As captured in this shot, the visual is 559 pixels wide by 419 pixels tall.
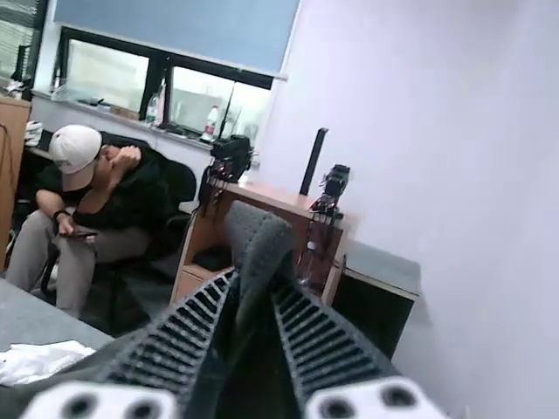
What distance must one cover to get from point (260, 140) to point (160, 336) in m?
1.976

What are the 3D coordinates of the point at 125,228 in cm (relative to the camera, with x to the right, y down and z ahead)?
(-54.1, 8.7, 144.5)

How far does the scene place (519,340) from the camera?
134.4 cm

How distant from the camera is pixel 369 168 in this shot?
178.9 centimetres

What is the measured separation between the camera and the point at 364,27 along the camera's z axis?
1.759m

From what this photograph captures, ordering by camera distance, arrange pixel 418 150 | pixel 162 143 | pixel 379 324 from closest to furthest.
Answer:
pixel 379 324 → pixel 418 150 → pixel 162 143

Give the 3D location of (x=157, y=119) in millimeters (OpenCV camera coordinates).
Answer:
(-669, -489, 2280)

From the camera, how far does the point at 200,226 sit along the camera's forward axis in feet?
4.230

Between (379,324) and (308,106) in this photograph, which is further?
(308,106)

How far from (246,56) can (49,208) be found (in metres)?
1.181

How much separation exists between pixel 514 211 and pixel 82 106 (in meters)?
2.377

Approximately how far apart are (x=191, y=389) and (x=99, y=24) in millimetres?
2754

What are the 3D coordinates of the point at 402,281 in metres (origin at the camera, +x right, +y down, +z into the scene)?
(0.488, 0.295, 1.517)

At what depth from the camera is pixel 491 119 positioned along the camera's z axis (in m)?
1.581

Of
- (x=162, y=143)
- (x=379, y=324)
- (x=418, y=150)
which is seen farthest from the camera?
(x=162, y=143)

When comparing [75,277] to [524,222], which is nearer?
[75,277]

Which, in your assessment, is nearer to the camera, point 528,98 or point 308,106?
point 528,98

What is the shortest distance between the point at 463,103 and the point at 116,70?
6.264 ft

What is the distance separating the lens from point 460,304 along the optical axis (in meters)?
1.641

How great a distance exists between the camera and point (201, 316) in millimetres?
101

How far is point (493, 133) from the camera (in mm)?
1580

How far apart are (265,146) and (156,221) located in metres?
0.726

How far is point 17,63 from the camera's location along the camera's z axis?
2.447 metres
